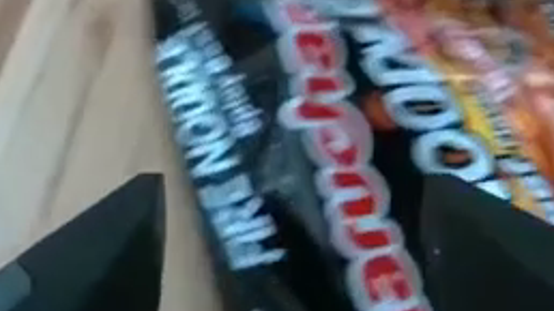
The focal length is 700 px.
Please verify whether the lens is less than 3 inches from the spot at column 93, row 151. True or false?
False.
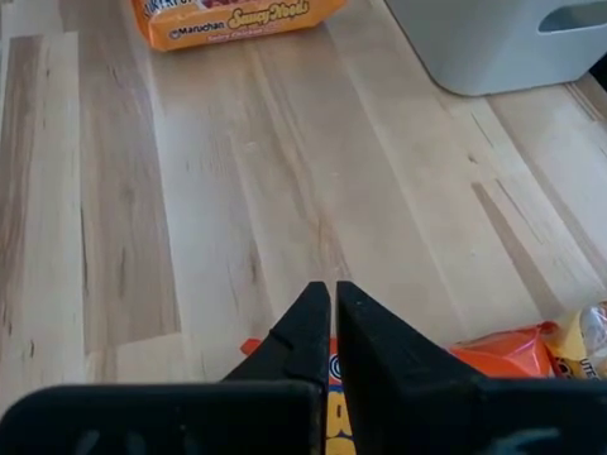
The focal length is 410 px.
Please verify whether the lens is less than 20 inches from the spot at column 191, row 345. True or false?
True.
